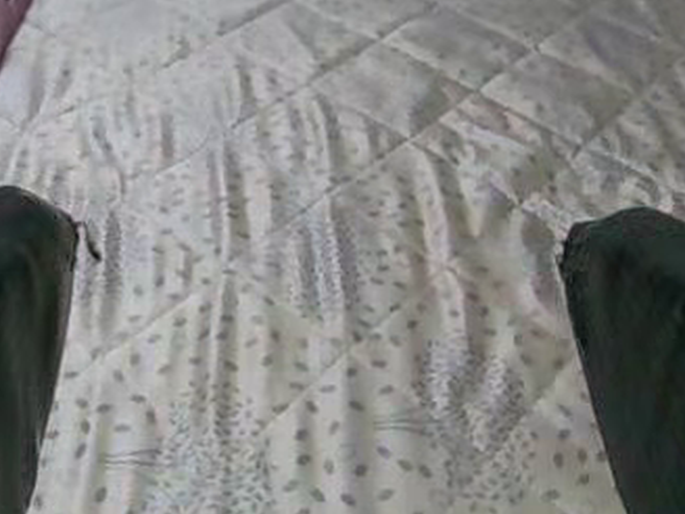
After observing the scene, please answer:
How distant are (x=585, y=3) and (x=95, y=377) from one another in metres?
0.590

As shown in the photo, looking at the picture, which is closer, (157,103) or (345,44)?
(157,103)

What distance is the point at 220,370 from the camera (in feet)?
1.548

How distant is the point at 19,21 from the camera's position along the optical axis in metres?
0.669

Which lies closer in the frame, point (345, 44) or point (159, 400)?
point (159, 400)

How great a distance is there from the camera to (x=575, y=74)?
72.2 centimetres

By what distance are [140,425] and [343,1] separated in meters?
0.458

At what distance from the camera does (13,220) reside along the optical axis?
83mm

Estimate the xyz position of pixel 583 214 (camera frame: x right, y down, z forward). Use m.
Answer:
(0.164, -0.030, 0.603)

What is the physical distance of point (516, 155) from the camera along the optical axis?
637 mm

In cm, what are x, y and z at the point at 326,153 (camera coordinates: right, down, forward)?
(-1.2, -7.4, 60.9)

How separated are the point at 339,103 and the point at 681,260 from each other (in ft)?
1.899

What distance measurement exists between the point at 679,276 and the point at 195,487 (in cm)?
37.4

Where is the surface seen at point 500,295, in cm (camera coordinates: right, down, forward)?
(9.6, 2.3, 54.0)

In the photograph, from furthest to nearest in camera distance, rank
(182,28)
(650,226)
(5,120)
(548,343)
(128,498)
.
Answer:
(182,28), (5,120), (548,343), (128,498), (650,226)

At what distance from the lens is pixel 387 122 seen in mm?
643

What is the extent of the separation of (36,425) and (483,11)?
744mm

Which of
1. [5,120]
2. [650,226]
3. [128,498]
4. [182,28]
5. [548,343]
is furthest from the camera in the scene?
[182,28]

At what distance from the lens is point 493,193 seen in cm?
60.4

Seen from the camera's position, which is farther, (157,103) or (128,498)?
(157,103)

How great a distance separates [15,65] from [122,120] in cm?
10.7

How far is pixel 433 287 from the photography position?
536 mm

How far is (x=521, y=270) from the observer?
0.557 m
